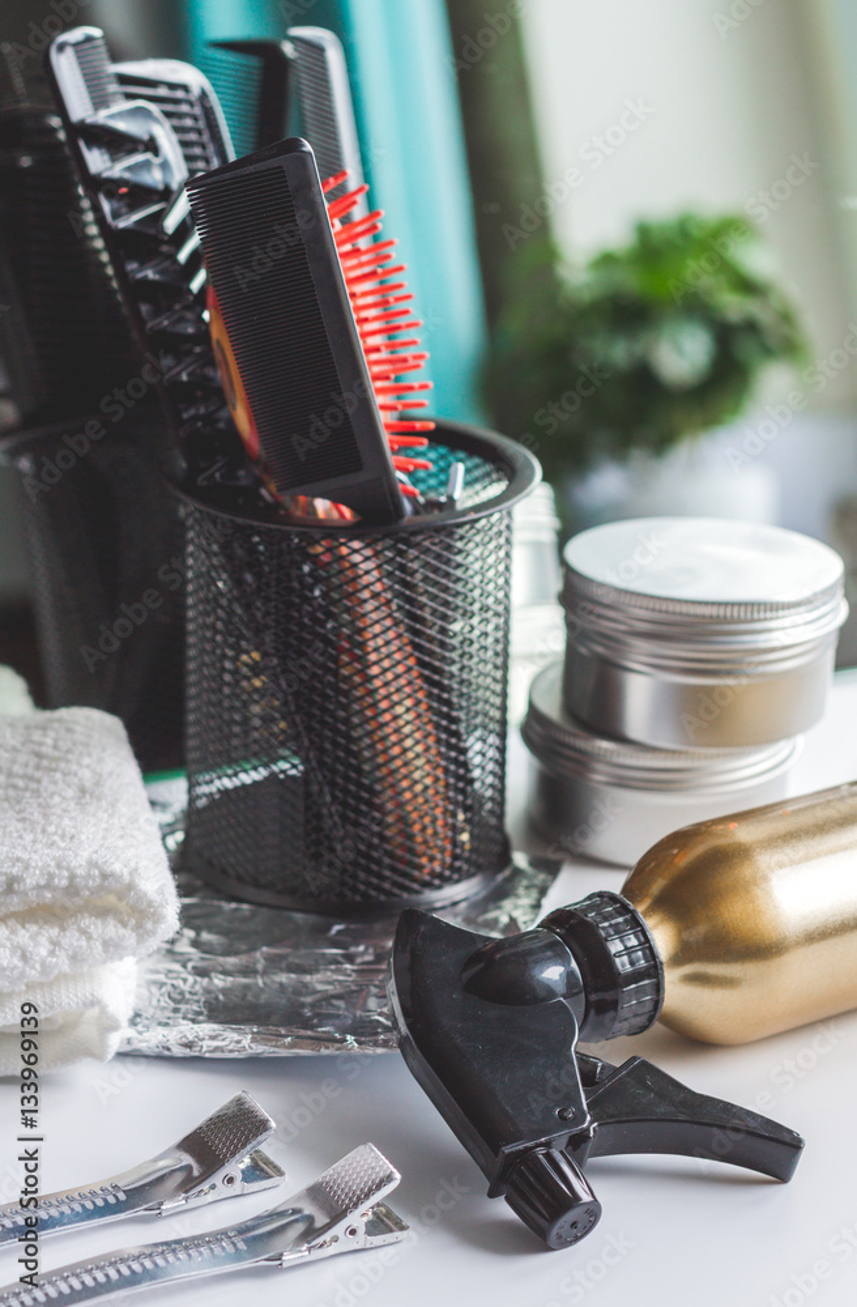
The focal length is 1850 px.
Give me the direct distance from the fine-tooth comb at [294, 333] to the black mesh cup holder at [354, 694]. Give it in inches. 3.3 inches.
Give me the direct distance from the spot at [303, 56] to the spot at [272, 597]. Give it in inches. 6.0 inches.
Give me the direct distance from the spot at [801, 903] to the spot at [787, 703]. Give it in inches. 2.9 inches.
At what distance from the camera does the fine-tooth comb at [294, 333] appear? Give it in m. 0.385 meters.
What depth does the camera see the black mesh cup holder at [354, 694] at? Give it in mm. 418 millimeters.
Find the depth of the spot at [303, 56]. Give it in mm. 474 millimeters.
